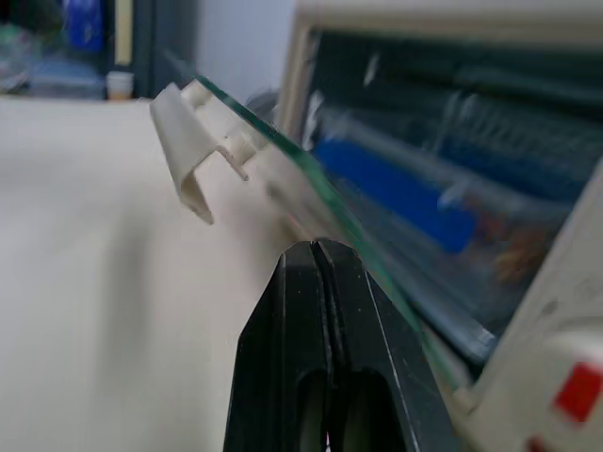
The point at x=502, y=377 is further than the point at x=394, y=318 by how much?
A: 24.5 centimeters
B: 7.7 centimeters
C: 4.3 centimeters
D: 13.7 centimeters
B
Using depth, how far is the point at x=584, y=268 from the point at x=355, y=286?
A: 6.2 centimeters
B: 9.7 centimeters
C: 23.2 centimeters
D: 15.0 centimeters
B
The point at x=345, y=18 — depth?
A: 12.3 centimeters
B: 25.6 centimeters
B
how far apart the point at x=124, y=275 and the point at x=345, y=18
A: 15.9 centimeters
B: 10.9 centimeters
C: 23.1 centimeters
C
What's the straight distance from the point at x=499, y=39 over to the point at x=502, y=377?
A: 1.5 centimeters
B: 14.2 centimeters
C: 3.1 centimeters
D: 6.7 centimeters
B
